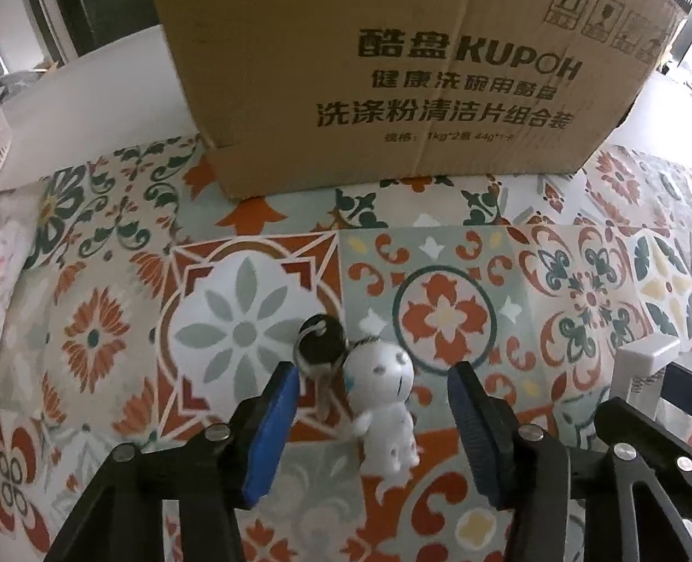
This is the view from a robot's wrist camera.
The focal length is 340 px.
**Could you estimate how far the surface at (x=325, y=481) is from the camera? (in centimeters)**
about 12.0 centimeters

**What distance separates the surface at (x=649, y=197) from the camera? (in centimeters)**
about 19.0 centimeters

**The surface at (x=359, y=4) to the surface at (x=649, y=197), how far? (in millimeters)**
about 274 millimeters

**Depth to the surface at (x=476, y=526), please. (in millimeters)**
about 109 millimeters

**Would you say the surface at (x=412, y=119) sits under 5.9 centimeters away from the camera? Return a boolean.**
false

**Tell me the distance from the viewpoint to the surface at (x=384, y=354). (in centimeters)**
about 11.7 centimeters

